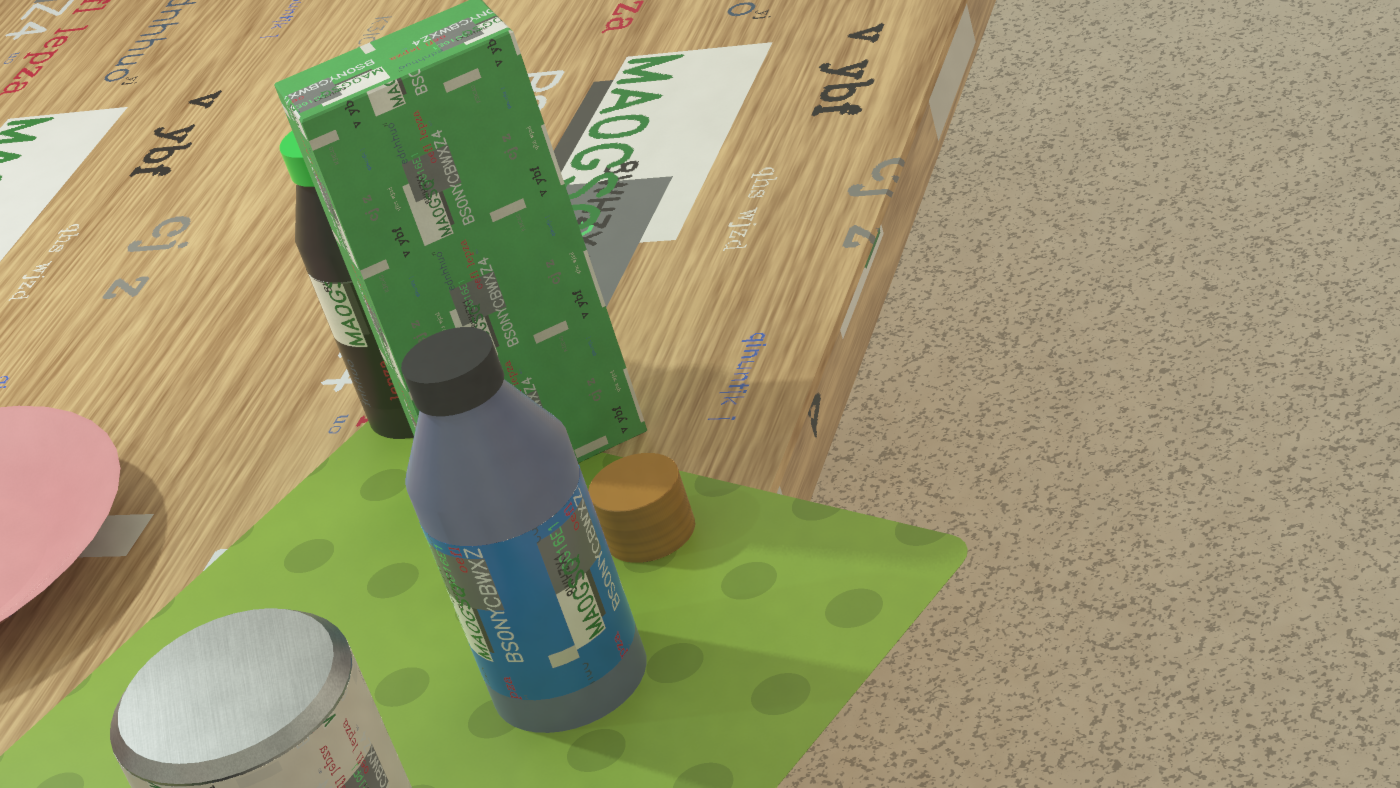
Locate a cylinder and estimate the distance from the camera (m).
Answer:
(642,507), 0.931 m

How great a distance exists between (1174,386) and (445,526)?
124.3 centimetres

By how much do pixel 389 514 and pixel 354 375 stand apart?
0.213ft

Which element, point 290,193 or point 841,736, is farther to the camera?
point 841,736

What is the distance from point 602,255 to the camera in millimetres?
1131

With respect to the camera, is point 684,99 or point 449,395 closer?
point 449,395

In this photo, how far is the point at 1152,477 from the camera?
6.282 feet

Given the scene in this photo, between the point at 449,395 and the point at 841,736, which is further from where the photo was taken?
the point at 841,736

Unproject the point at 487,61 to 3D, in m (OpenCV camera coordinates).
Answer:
(-0.074, -0.116, 0.917)

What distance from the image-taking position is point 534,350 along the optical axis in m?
0.976

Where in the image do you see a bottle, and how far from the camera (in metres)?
[517,540], 0.837 metres

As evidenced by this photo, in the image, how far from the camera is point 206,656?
0.778 m

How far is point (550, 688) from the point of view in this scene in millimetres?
870

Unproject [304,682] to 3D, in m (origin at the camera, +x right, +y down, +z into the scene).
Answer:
(-0.114, 0.083, 0.756)

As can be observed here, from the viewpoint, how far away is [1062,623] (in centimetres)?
181.1

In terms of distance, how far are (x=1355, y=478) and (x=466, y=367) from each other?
1168mm

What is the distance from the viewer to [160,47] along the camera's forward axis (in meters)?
1.438

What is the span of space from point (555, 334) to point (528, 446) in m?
0.149

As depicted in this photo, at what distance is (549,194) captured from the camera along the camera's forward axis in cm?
94.9
